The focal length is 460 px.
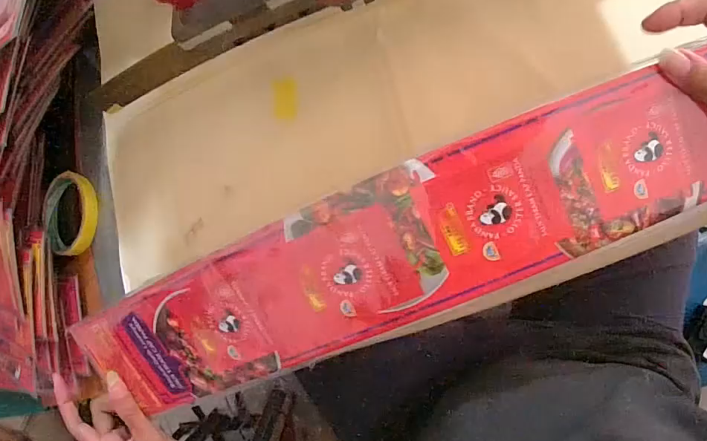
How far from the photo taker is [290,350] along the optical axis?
1.104 ft

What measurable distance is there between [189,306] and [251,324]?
0.175 ft

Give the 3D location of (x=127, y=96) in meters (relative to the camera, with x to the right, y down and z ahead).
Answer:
(-0.233, -0.115, 0.405)

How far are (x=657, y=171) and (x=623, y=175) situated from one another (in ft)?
0.081

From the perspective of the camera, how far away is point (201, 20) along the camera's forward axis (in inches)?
11.10

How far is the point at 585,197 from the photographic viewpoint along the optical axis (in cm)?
25.8

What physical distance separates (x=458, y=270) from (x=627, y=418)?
0.170m

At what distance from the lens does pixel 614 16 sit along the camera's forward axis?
0.988 ft

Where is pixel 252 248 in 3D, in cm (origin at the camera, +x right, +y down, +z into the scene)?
(-7.1, 2.0, 31.4)

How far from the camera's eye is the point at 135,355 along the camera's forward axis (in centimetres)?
35.7

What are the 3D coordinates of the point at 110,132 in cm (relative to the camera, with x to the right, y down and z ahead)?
(-27.6, -8.8, 44.8)

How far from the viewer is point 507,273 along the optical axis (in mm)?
288

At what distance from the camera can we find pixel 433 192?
0.278 m

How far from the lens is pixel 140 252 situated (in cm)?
42.0

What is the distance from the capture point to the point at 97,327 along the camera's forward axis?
0.353 meters
